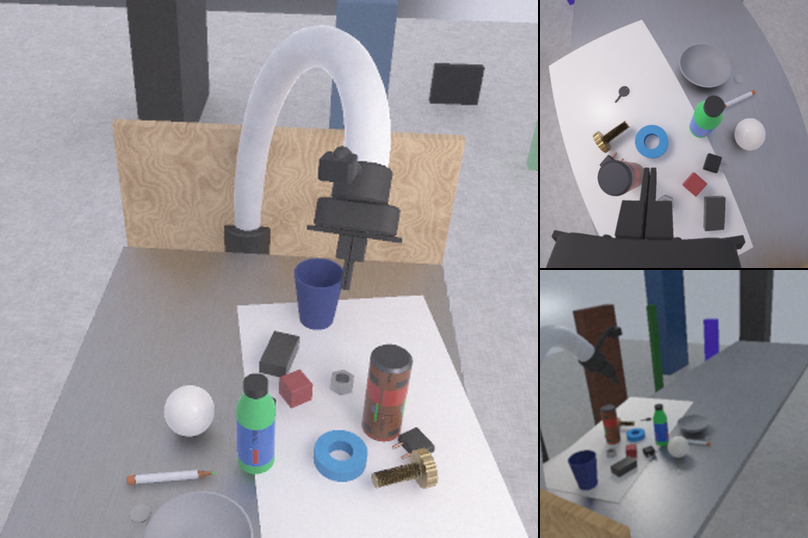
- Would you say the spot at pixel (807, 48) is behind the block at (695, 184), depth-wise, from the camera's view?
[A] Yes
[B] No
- [A]
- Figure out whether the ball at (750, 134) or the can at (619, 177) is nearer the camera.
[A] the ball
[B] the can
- [B]
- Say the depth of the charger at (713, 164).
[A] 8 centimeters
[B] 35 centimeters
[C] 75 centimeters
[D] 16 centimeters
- [B]
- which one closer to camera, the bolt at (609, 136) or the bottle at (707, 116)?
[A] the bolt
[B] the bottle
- [B]
